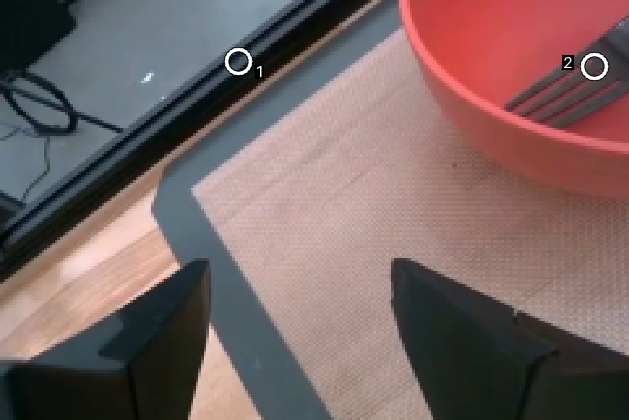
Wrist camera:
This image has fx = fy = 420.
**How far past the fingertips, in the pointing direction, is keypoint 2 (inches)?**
3.1

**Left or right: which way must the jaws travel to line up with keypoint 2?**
right

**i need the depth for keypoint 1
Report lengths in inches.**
9.9

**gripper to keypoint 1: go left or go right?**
left

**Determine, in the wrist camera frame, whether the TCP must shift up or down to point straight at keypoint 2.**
up

